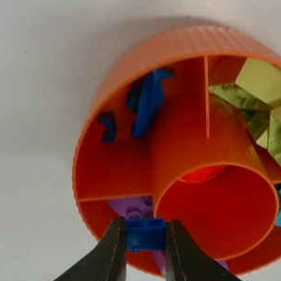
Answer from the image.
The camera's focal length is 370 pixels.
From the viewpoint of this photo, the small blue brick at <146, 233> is 130 millimetres away.
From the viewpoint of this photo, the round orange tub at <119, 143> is 254 millimetres away.
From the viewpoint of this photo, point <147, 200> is 235 millimetres away.
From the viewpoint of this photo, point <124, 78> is 178 millimetres away.
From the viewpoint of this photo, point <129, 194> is 201 millimetres away.
